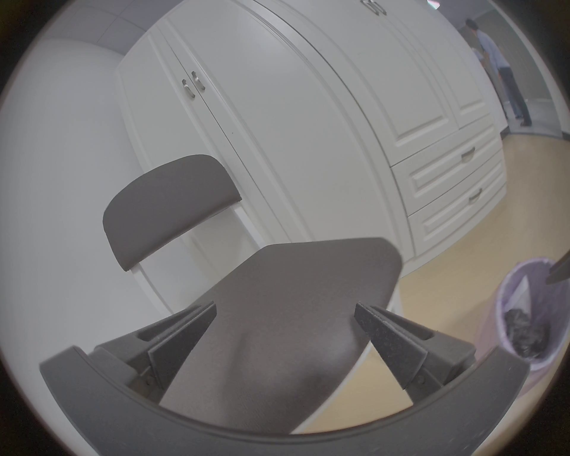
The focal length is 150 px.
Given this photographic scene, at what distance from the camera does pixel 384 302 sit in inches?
4.33

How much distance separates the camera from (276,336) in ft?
0.408

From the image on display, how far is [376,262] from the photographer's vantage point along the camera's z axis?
0.142 metres

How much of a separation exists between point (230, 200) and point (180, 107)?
1.378 ft

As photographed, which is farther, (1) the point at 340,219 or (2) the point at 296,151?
(1) the point at 340,219

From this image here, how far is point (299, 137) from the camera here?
1.344 feet

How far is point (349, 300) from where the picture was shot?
119 millimetres

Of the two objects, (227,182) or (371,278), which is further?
(227,182)

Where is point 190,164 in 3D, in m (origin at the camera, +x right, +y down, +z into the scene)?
(-0.272, -0.187, 0.382)

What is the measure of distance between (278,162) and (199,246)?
435 mm

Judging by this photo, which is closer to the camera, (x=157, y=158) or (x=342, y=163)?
(x=342, y=163)

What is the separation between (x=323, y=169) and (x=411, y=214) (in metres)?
0.354

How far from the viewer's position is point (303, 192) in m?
0.462

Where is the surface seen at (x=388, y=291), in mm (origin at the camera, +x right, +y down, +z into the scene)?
(93, 56, 116)

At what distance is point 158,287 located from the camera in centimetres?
54.9

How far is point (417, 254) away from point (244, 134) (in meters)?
0.758

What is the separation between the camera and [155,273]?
564 mm

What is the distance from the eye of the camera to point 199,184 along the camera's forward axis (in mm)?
384

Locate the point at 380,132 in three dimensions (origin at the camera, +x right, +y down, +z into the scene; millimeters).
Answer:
(293, -294, 372)

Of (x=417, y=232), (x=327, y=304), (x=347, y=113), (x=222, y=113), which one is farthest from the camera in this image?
(x=417, y=232)

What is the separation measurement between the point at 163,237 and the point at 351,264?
0.408 meters

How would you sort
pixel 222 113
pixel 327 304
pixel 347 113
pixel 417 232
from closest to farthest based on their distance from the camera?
pixel 327 304
pixel 347 113
pixel 222 113
pixel 417 232
